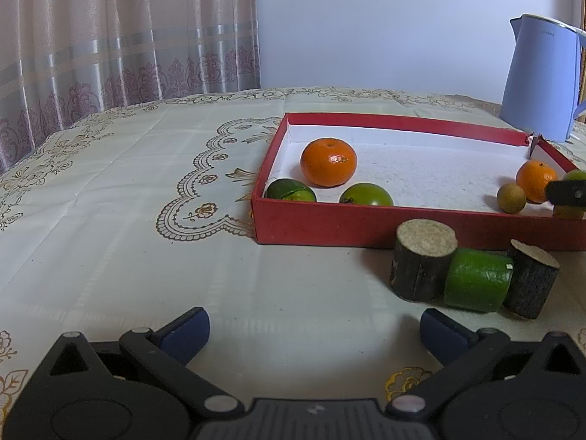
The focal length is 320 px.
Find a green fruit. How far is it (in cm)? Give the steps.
Location: (363, 193)
Edge pixels: (343, 192), (389, 195)
Size in the image = √((389 − 343)² + (195 − 192)²) = 46 px
True size ≈ 3.0 cm
Distance = focal length × true size / size in the image = 320 × 3.0 / 46 = 20.9 cm
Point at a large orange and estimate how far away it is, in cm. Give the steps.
Location: (328, 160)
Edge pixels: (300, 162), (356, 162)
Size in the image = 356 − 300 = 56 px
True size ≈ 4.6 cm
Distance = focal length × true size / size in the image = 320 × 4.6 / 56 = 26.3 cm
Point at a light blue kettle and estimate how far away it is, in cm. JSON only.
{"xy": [542, 86], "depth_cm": 41.8}
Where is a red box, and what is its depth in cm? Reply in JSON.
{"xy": [399, 154], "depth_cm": 32.1}
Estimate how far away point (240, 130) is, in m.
0.391
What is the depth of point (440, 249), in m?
0.153
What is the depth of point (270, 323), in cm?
15.4
